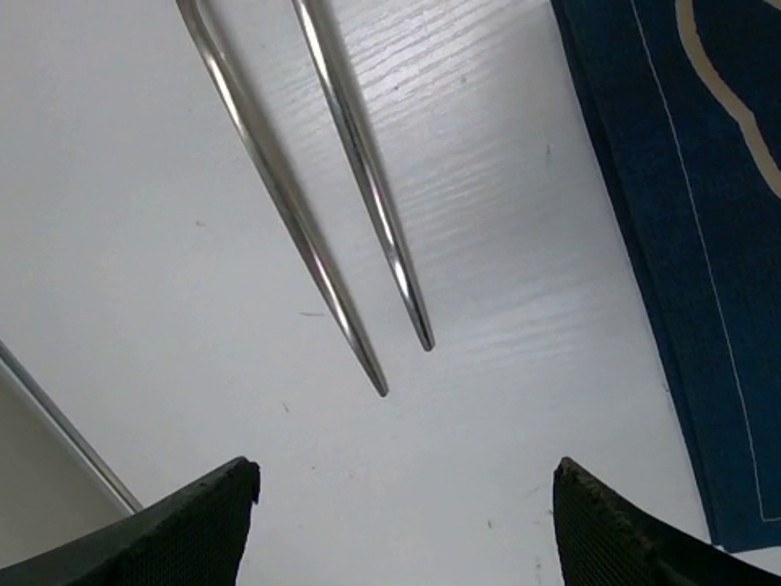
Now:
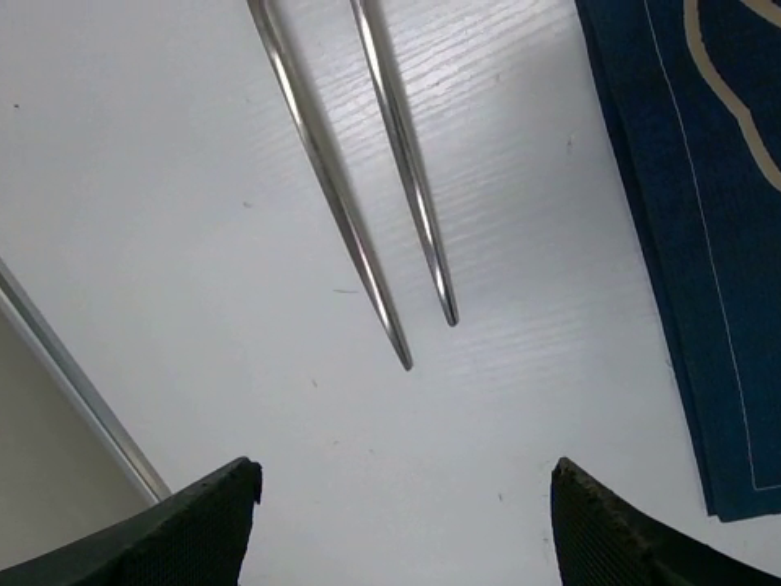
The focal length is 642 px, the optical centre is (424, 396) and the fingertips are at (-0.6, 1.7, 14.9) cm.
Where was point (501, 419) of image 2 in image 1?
[486, 445]
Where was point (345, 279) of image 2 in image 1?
[310, 301]
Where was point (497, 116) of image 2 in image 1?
[464, 122]
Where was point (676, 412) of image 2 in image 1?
[675, 440]
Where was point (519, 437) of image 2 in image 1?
[506, 463]
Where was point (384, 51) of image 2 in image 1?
[334, 51]
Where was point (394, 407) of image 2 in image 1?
[372, 432]
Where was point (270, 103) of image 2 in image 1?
[214, 113]
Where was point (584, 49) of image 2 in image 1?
[560, 46]
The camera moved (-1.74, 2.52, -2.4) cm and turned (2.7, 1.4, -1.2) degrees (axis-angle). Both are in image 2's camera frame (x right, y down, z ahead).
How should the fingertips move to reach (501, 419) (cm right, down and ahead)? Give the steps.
Same point in image 1: (486, 445)
Lens distortion: small
With the camera's turn undone = (486, 445) rotated by (-2.7, -1.4, 1.2) degrees = (469, 477)
Parallax in y = 477 - 419 = 58 px
Pixels from centre = 477 - 396 = 81 px
Depth = (focal length * move down - pixels from centre * move ahead) / parallax = (642 * 2.52 - 81 * (-2.4)) / 58 = (1617.84 - (-194.4)) / 58 = 1812.24 / 58 = 31.2 cm
Right of the camera = (x - centre x) * depth / focal length = (501 - 424) * 31.2 / 642 = 3.7 cm
Down from the camera = (y - centre y) * depth / focal length = (419 - 396) * 31.2 / 642 = 1.1 cm
Offset = (right, down, depth) - fingertips = (3.7, 1.1, 31.2) - (-0.6, 1.7, 14.9) = (4.3, -0.6, 16.3) cm
Between the fingers? no
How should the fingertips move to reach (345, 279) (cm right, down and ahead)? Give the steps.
Same point in image 1: (310, 301)
Lens distortion: small
With the camera's turn undone = (310, 301) rotated by (-2.7, -1.4, 1.2) degrees = (296, 329)
Parallax in y = 329 - 279 = 50 px
Pixels from centre = 329 - 396 = -67 px
Depth = (focal length * move down - pixels from centre * move ahead) / parallax = (642 * 2.52 - (-67) * (-2.4)) / 50 = (1617.84 - 160.8) / 50 = 1457.04 / 50 = 29.1 cm
Right of the camera = (x - centre x) * depth / focal length = (345 - 424) * 29.1 / 642 = -3.6 cm
Down from the camera = (y - centre y) * depth / focal length = (279 - 396) * 29.1 / 642 = -5.3 cm
Offset = (right, down, depth) - fingertips = (-3.6, -5.3, 29.1) - (-0.6, 1.7, 14.9) = (-3.0, -7.0, 14.2) cm
Between the fingers? no
